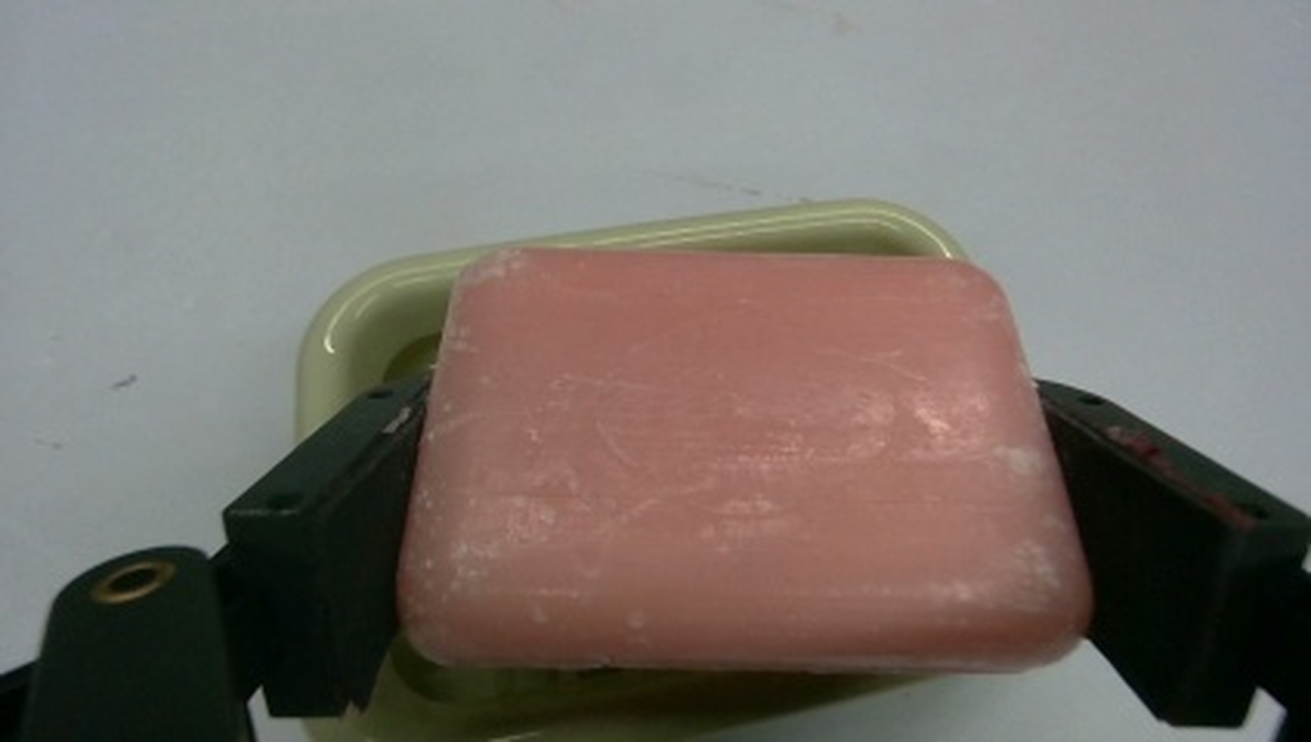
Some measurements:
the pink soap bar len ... 0.07 metres
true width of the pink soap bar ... 0.05 metres
